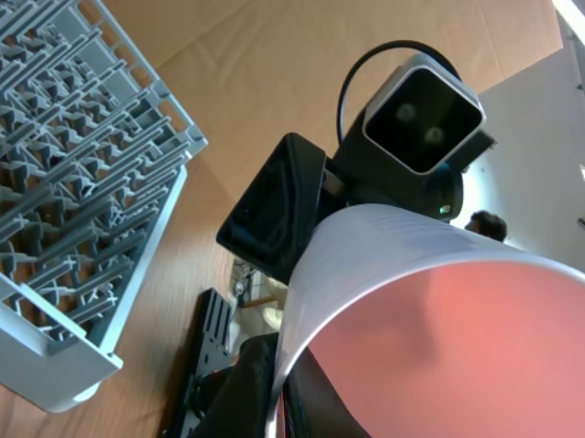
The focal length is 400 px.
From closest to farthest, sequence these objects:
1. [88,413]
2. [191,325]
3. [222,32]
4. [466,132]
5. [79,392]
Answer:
[466,132] < [79,392] < [88,413] < [191,325] < [222,32]

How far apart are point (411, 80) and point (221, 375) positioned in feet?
1.479

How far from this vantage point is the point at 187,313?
0.622m

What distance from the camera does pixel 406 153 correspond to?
0.199 meters

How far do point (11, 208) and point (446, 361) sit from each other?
45.5 cm

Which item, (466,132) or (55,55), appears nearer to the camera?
(466,132)

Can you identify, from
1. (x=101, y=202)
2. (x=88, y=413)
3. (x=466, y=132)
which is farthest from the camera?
(x=101, y=202)

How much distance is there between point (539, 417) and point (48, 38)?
719 millimetres

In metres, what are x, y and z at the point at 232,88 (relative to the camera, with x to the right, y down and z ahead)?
(-0.131, -0.281, 0.846)

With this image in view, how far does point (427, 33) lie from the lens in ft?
2.647

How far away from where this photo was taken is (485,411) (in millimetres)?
110

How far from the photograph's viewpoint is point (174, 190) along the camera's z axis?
686 millimetres

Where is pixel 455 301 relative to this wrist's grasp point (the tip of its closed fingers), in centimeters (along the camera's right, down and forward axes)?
(5.4, -0.9, 2.7)

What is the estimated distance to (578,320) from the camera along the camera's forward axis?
8.7 cm

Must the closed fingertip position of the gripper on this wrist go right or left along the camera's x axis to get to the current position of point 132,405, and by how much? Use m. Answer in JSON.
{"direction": "left", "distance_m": 0.181}

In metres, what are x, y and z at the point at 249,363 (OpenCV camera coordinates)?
(-0.009, 0.028, 0.077)

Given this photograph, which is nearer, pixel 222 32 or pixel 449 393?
pixel 449 393

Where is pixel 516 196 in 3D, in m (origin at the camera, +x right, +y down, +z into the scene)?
(2.145, -0.216, 3.871)

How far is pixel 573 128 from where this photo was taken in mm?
3547

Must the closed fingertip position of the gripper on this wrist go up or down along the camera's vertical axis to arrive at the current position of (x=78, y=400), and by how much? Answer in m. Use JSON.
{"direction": "down", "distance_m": 0.137}

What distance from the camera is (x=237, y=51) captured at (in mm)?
809

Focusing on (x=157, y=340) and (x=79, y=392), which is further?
(x=157, y=340)

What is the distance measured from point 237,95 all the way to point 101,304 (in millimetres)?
601

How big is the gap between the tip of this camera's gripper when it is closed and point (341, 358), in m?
0.043

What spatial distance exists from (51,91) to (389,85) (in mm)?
528

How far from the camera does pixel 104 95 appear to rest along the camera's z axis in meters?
0.642

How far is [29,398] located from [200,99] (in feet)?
2.183
